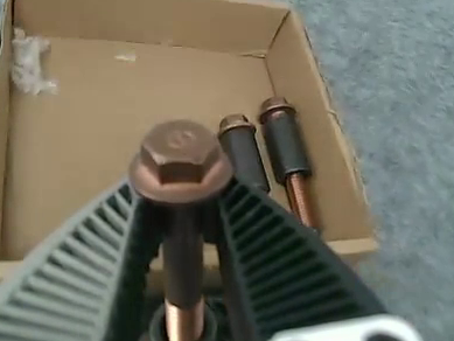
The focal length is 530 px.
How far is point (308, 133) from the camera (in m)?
0.281
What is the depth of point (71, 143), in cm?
25.4
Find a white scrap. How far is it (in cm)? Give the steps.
Location: (32, 62)
Edges: (28, 35), (36, 95)
Size in pixels = √((36 − 28)² + (95 − 35)²) = 61 px
Real size ≈ 3.1 cm
Depth = focal length × real size ÷ size in pixels = 530 × 3.1 ÷ 61 = 26.9 cm
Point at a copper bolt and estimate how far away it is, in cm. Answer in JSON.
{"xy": [181, 166], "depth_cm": 10.2}
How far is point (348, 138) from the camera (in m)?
0.310
